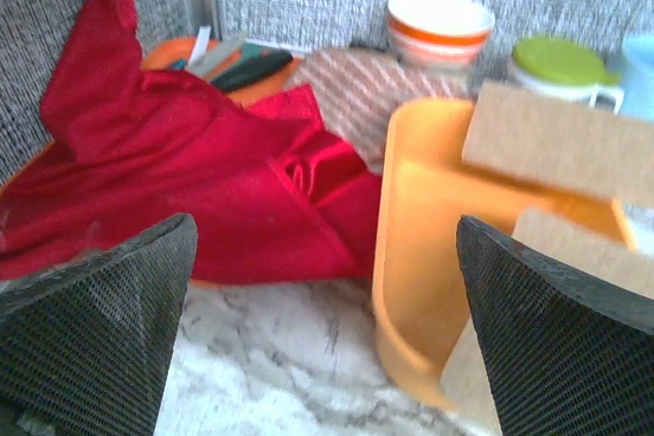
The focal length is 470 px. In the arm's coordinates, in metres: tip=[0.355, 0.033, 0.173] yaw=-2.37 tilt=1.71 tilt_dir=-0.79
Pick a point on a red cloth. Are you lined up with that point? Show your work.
Red cloth: at (164, 179)
Where the gripper would land if lowered vertically: (299, 419)
Gap right in the image ≈ -0.112 m
Gap up in the image ≈ 0.162 m
Image right, in the arm's axes = (cos(yaw), sin(yaw)) = (cos(-2.37), sin(-2.37)) = (-0.717, -0.697)
Image up, in the arm's axes = (-sin(yaw), cos(yaw)) = (0.697, -0.717)
Move = gap right * image right + gap up * image up = -0.112 * (-0.717, -0.697) + 0.162 * (0.697, -0.717) = (0.193, -0.038) m
New position = tip + move = (0.355, 0.033) + (0.193, -0.038) = (0.548, -0.005) m
Distance to move = sqrt(0.193^2 + (-0.038)^2) = 0.197 m
Lined up (within 0.02 m)? 0.197 >= 0.02, so no
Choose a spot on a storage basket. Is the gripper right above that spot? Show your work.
Storage basket: at (424, 226)
Where the gripper would land if lowered vertically: (299, 419)
Gap right in the image ≈ 0.095 m
Gap up in the image ≈ 0.146 m
Image right, in the arm's axes = (cos(yaw), sin(yaw)) = (cos(-2.37), sin(-2.37)) = (-0.717, -0.697)
Image up, in the arm's axes = (-sin(yaw), cos(yaw)) = (0.697, -0.717)
Move = gap right * image right + gap up * image up = 0.095 * (-0.717, -0.697) + 0.146 * (0.697, -0.717) = (0.034, -0.171) m
New position = tip + move = (0.355, 0.033) + (0.034, -0.171) = (0.389, -0.138) m
Distance to move = sqrt(0.034^2 + (-0.171)^2) = 0.174 m
Lined up (within 0.02 m)? 0.174 >= 0.02, so no
